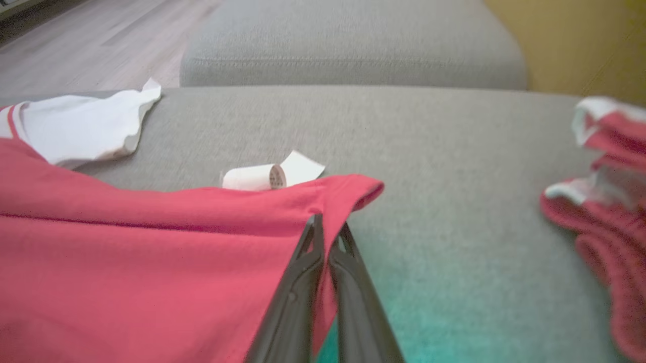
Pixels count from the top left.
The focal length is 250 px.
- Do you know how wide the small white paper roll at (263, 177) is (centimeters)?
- 1.2 centimeters
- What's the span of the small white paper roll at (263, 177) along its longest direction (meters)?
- 0.031 meters
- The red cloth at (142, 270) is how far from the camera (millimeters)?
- 102 millimeters
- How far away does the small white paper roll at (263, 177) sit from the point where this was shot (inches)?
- 4.6 inches
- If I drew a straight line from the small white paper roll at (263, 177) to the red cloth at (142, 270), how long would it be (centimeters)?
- 6.4 centimeters
